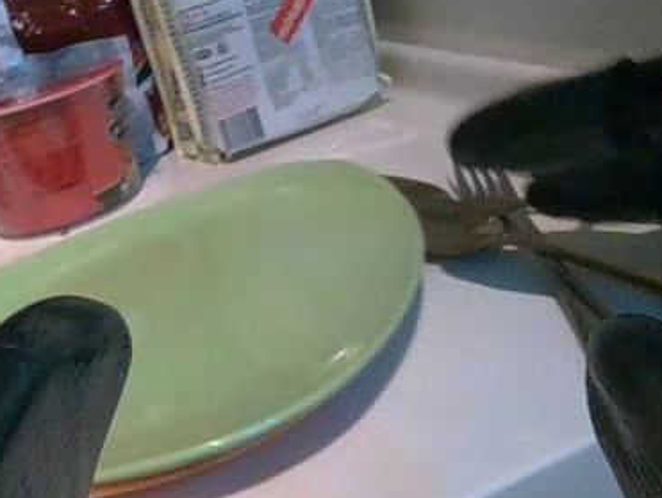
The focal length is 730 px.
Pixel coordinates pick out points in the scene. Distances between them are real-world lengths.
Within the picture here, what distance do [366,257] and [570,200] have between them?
0.276 feet

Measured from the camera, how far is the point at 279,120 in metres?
0.498

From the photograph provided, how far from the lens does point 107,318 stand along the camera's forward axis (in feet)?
0.307

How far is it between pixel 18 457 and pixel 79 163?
1.301 ft

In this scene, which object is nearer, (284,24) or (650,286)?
(650,286)

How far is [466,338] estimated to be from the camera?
0.822 feet

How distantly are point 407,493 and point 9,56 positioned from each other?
0.436 meters

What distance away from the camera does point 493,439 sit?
0.685ft

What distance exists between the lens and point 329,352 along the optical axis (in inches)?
9.67

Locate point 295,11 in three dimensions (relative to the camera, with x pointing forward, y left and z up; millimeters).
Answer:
(481, 24, 155)

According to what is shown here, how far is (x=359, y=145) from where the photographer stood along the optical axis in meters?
0.473

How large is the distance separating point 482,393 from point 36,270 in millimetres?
232

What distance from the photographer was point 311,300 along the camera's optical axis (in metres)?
0.284

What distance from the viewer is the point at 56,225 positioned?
1.456ft

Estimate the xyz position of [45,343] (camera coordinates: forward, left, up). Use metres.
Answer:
(0.079, 0.032, -0.011)

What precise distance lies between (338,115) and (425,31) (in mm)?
83

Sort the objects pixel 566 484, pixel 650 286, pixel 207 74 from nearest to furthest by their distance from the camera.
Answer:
1. pixel 566 484
2. pixel 650 286
3. pixel 207 74

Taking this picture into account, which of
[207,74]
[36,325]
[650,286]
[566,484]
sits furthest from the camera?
[207,74]

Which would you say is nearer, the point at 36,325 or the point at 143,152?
the point at 36,325

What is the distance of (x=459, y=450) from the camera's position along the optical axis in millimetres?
207

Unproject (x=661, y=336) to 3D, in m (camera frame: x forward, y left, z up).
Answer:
(0.089, -0.040, -0.011)

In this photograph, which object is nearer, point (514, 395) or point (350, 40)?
point (514, 395)

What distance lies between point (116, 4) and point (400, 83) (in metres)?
0.209
